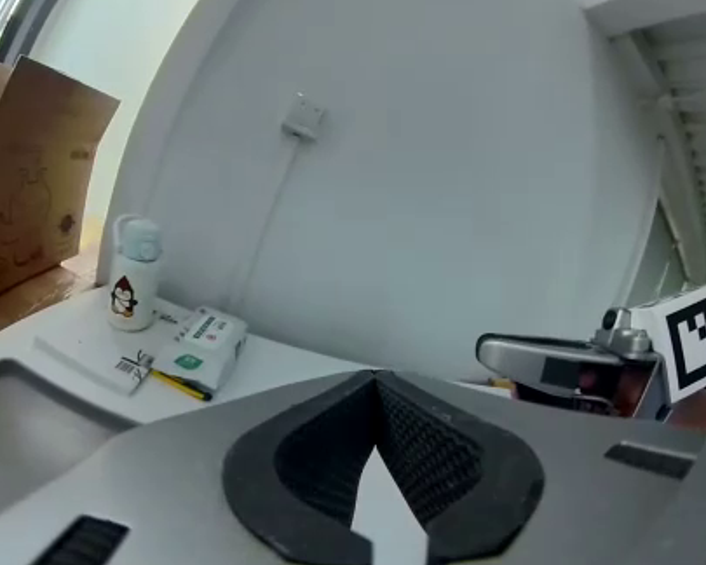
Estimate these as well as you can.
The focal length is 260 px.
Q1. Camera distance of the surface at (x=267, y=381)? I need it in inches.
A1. approx. 18.2 inches

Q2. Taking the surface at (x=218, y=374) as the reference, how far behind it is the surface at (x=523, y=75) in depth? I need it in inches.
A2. approx. 8.9 inches

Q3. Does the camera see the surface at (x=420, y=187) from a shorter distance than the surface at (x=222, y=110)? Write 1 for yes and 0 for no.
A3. 0

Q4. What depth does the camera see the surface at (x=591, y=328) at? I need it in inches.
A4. approx. 46.2 inches

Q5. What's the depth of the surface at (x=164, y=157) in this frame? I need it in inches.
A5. approx. 19.2 inches

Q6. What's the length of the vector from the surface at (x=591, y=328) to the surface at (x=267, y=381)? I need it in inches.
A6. approx. 65.1 inches

